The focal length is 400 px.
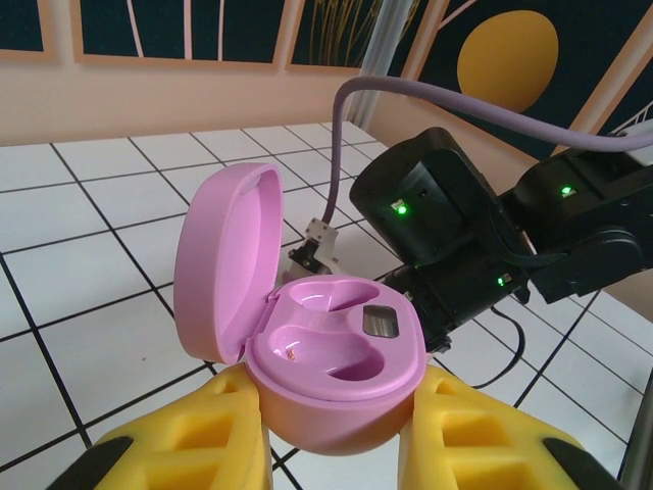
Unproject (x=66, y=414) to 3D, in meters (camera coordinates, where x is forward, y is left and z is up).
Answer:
(0.280, 0.181, -0.118)

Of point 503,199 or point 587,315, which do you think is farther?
point 587,315

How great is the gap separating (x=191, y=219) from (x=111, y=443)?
3.7 centimetres

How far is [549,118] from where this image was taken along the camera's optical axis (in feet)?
2.279

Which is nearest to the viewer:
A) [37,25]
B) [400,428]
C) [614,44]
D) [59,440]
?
[400,428]

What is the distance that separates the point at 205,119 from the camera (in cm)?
68.4

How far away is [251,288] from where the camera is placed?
115 mm

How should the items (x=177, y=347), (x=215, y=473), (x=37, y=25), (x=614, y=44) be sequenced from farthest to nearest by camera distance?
(x=614, y=44), (x=37, y=25), (x=177, y=347), (x=215, y=473)

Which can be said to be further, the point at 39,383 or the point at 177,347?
the point at 177,347

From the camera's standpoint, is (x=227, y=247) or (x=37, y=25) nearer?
(x=227, y=247)

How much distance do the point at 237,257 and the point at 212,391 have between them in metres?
0.037

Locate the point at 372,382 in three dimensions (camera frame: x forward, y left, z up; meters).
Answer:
(0.075, -0.009, -0.025)

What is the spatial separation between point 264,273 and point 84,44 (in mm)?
536

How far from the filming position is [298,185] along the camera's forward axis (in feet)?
2.061

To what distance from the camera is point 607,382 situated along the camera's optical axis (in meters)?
0.471

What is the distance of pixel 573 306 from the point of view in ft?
1.905

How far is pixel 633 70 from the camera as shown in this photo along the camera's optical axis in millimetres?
605

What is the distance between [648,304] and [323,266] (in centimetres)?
64.2

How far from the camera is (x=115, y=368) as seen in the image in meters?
0.317

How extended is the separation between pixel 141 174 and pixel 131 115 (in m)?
0.121

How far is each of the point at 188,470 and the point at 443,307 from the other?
0.744 ft

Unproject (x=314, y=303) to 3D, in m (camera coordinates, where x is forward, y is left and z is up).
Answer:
(0.117, 0.003, -0.016)

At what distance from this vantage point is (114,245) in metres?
0.419
